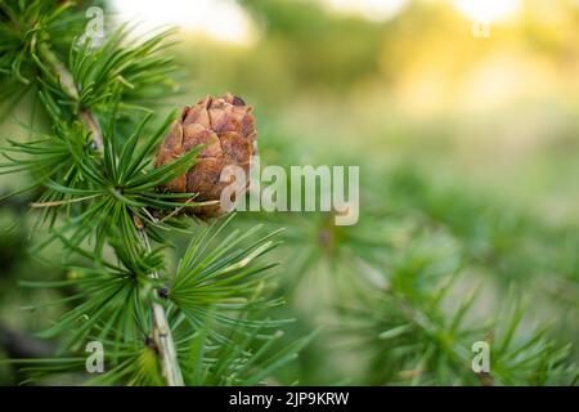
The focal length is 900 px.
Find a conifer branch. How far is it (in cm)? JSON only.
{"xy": [156, 307], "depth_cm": 21.8}
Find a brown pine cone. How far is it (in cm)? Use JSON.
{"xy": [218, 149], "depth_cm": 22.8}
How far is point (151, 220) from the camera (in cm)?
23.5
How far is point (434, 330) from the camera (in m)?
0.305
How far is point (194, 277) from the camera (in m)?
0.224
